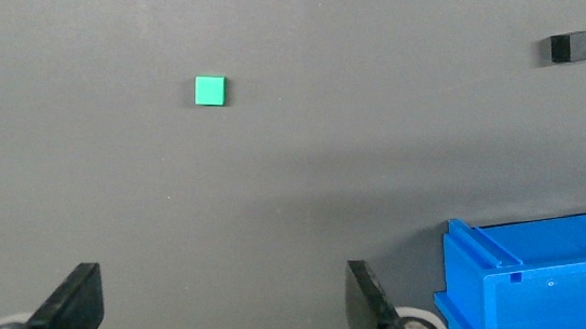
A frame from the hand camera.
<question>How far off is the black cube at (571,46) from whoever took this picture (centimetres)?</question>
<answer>Roughly 53.1 cm from the viewpoint.</answer>
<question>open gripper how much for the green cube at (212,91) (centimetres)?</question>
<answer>It's about 4.0 cm across.</answer>
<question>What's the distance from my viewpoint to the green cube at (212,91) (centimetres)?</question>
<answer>Close to 54.1 cm.</answer>
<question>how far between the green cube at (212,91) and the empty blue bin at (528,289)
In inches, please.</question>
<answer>Close to 21.8 in.</answer>
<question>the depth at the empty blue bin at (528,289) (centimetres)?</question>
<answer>About 62.0 cm.</answer>
